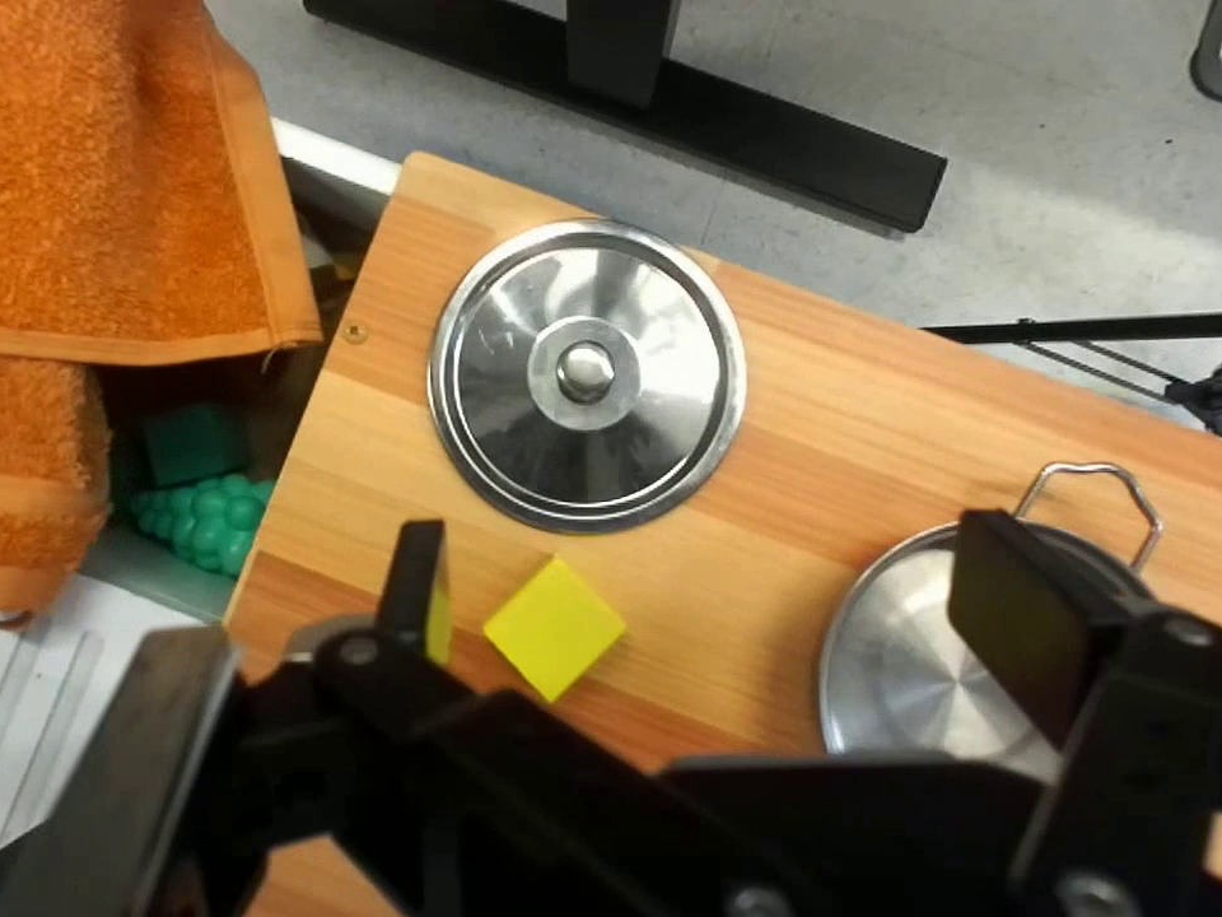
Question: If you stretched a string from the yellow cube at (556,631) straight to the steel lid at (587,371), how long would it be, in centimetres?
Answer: Somewhere around 8.6 cm.

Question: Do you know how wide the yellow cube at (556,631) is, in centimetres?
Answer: About 3.4 cm across.

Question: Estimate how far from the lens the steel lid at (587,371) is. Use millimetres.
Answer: The camera is 310 mm from the steel lid at (587,371).

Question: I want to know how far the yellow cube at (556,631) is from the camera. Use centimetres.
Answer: Maybe 29.0 cm.

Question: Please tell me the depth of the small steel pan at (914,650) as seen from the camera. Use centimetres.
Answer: Around 31.1 cm.

